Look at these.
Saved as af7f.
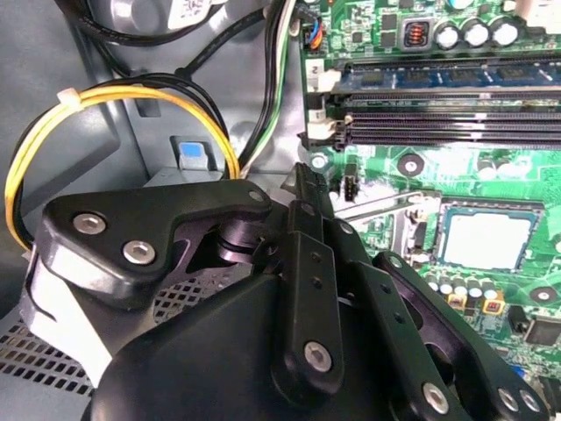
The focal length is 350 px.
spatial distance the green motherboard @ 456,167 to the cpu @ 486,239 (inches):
1.6
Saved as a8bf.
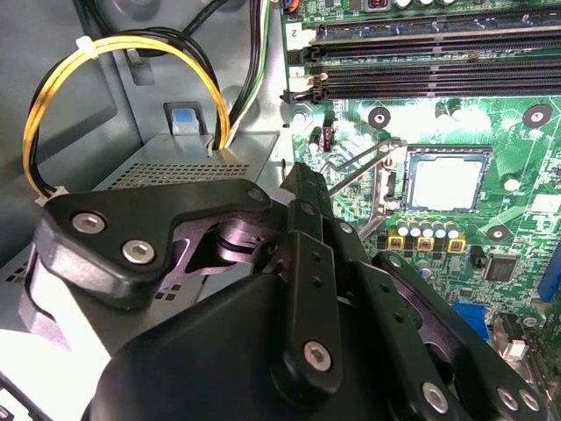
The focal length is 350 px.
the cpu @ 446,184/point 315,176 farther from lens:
cpu @ 446,184
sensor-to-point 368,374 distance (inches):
2.9
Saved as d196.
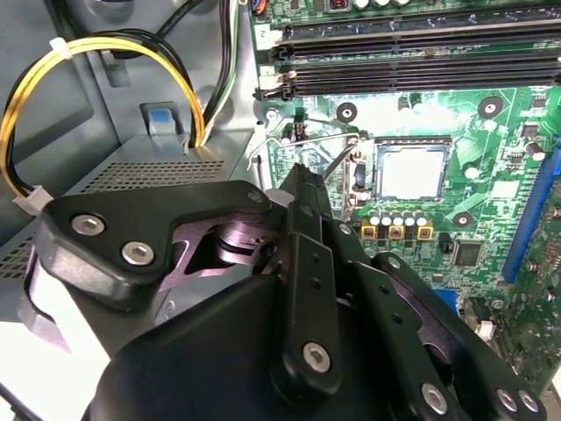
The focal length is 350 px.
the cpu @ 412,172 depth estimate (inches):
8.1
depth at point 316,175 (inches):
6.4
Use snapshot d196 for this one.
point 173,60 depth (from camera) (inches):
6.3
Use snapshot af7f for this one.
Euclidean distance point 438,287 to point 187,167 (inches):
6.4
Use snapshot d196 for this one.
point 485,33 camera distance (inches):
6.2
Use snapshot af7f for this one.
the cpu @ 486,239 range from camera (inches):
6.6
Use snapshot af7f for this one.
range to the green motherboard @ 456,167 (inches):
6.2
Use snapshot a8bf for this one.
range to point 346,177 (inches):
8.4
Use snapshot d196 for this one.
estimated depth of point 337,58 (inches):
7.1
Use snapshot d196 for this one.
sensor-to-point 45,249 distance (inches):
2.7
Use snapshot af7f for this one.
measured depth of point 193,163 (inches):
8.2
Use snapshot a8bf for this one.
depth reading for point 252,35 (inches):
6.9
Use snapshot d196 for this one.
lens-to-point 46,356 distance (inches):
4.8
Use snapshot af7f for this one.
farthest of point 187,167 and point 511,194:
point 187,167
